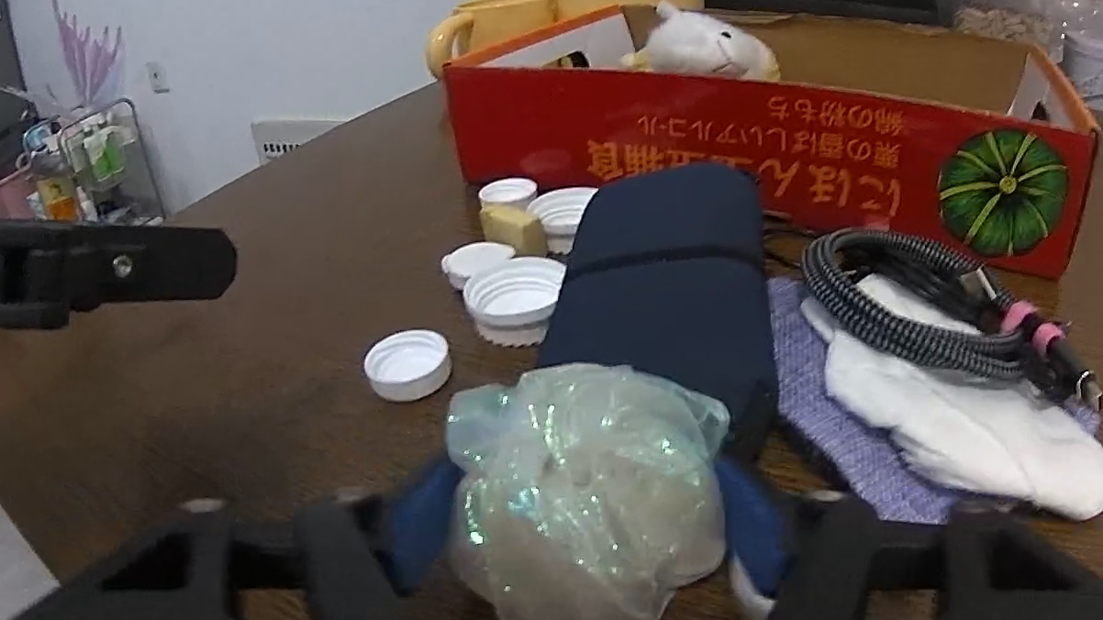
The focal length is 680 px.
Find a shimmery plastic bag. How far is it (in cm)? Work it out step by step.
Pixel: (589, 495)
Opposite edges: (455, 504), (719, 498)
Size in the image = √((719 − 455)² + (504 − 498)²) = 264 px
Actual size ≈ 4.6 cm
Depth = focal length × actual size ÷ size in the image = 680 × 4.6 ÷ 264 = 11.8 cm
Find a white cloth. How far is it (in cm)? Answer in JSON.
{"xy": [966, 433], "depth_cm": 15.5}
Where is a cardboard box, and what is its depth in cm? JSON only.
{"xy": [962, 138], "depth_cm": 24.3}
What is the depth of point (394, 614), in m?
0.06
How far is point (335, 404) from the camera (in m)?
0.23
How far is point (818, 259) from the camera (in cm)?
20.7
